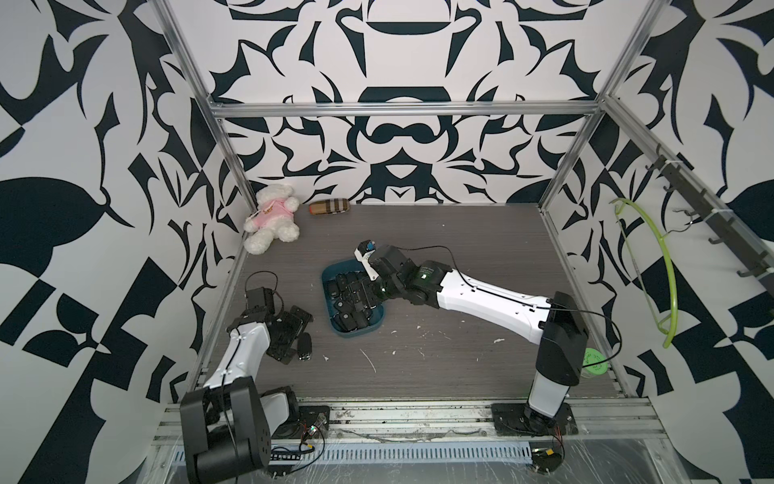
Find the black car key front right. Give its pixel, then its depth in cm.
(361, 318), 90.1 cm
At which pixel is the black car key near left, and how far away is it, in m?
(304, 347), 0.864 m
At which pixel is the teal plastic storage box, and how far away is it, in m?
(332, 268), 0.967 m
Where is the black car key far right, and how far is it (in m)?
(353, 297), 0.691 m
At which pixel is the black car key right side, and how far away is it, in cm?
(371, 300), 69.3 cm
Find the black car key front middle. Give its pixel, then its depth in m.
(333, 289), 0.962 m
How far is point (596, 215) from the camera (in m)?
0.985
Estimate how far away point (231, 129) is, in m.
0.998
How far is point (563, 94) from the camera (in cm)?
92.5
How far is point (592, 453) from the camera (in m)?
0.716
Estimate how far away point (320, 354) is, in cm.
86.2
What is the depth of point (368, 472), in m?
0.691
